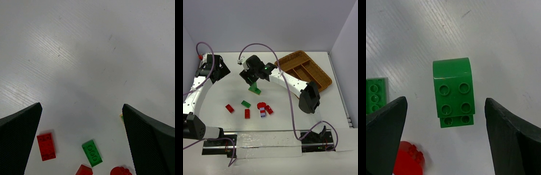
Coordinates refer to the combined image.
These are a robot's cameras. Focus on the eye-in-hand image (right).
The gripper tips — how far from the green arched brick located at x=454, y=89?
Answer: 13 mm
